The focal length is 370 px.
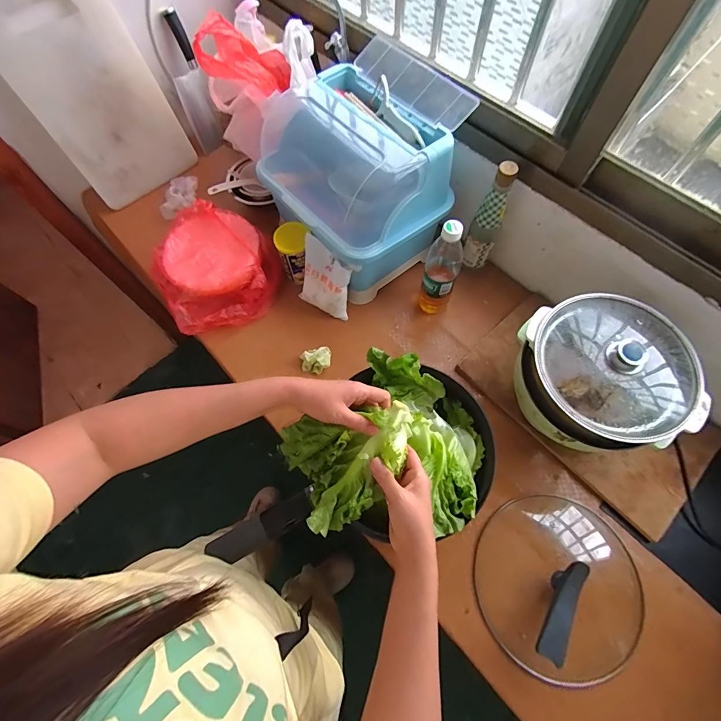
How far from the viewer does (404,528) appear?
40.5cm

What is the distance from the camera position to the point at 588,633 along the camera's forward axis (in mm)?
597

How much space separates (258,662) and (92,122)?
1.099 metres

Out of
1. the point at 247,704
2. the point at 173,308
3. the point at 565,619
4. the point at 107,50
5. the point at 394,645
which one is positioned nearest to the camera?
the point at 247,704

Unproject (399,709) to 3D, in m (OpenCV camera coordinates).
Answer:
(0.034, 0.307, 0.327)

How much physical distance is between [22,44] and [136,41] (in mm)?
222

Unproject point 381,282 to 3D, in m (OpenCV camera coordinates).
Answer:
(0.045, -0.172, 0.818)

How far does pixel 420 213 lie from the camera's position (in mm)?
686

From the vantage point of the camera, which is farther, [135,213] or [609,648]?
[135,213]

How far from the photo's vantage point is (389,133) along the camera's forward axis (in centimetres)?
65.3

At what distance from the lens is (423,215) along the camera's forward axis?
69.3 cm

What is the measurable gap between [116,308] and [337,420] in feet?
6.024

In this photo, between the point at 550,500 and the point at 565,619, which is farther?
the point at 550,500

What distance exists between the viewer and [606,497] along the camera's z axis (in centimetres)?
64.9

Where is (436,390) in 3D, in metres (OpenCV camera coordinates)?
(0.128, 0.050, 0.628)

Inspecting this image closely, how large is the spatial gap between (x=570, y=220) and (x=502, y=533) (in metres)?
0.565

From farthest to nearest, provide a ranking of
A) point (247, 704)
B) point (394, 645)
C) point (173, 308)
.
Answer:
1. point (173, 308)
2. point (394, 645)
3. point (247, 704)

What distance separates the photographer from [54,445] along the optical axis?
0.334m

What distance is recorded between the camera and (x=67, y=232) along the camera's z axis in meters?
1.013

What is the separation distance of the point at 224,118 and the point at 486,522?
118.3 cm

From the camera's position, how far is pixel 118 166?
0.905 meters

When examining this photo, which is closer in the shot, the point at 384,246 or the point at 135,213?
the point at 384,246

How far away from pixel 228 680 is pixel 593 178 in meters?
0.796
